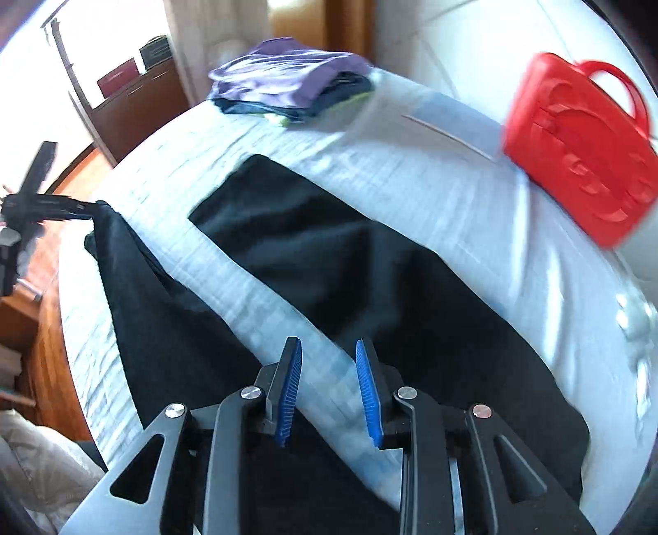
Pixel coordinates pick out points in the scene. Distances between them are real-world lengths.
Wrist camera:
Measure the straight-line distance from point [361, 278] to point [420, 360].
Roughly 9.0 centimetres in a straight line.
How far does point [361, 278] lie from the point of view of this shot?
23.0 centimetres.
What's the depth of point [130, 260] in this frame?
24.7 centimetres.
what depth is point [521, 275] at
I'd estimate 23.5 centimetres.
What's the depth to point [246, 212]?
Maybe 27.3 centimetres.
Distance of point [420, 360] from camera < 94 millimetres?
No
